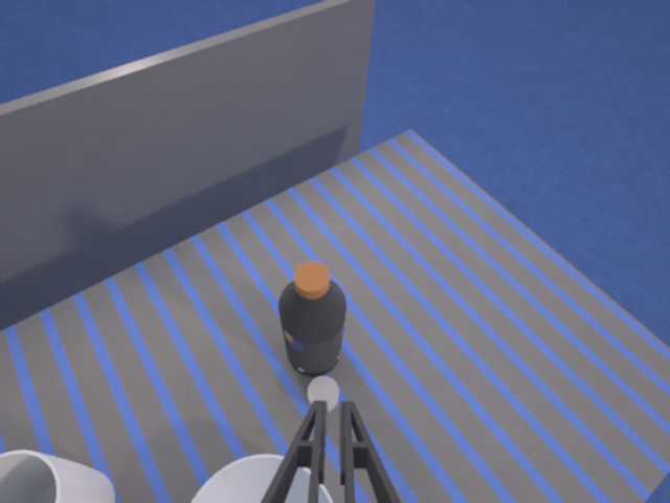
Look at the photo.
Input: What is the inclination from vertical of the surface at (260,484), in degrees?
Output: 55
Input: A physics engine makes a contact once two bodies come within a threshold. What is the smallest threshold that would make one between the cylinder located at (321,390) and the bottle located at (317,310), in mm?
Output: 6
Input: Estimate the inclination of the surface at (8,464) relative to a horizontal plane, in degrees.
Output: 90
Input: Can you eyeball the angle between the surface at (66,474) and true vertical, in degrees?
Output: 0
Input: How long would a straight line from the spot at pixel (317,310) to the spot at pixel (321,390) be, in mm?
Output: 132
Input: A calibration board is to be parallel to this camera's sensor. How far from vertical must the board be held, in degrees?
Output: 57
